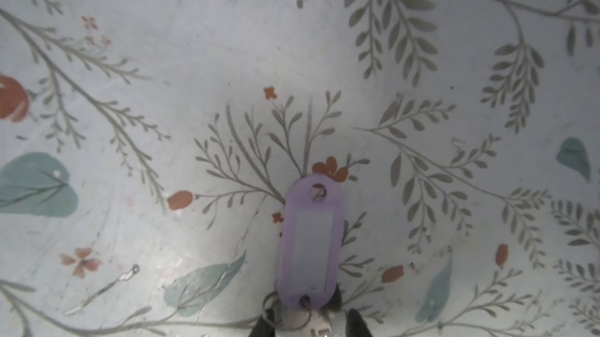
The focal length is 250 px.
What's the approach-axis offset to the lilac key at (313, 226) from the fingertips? 1.3 centimeters
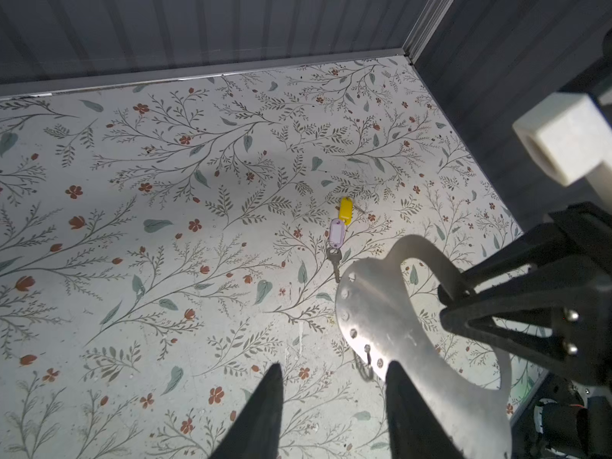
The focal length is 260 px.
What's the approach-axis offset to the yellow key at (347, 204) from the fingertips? 35.2 centimeters
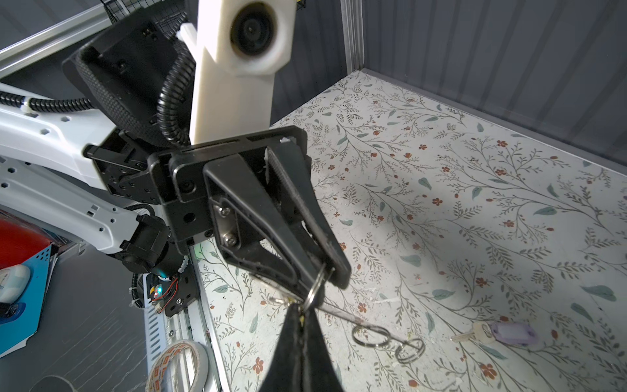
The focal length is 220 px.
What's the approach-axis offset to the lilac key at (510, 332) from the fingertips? 12.2 centimeters
